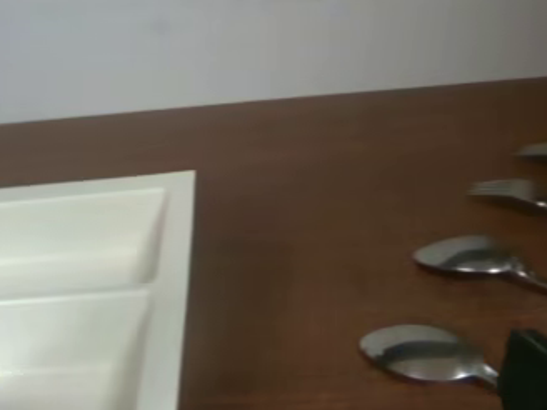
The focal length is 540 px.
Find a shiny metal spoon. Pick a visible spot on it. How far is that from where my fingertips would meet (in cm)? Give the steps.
Where the fingertips would meet: pixel (237, 353), depth ~ 9.5 cm
Shiny metal spoon: pixel (416, 350), depth ~ 29.8 cm
Forward = object depth - fingertip depth = 29.8 - 9.5 = 20.3 cm
Right of the fingertips ~ 9.8 cm
Down from the fingertips ~ 7.4 cm
Distance = sqrt(forward**2 + right**2 + down**2) = sqrt(20.3**2 + 9.8**2 + 7.4**2) = 23.7 cm
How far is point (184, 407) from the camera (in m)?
0.283
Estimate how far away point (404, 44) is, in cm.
60.1
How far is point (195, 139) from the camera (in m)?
0.554
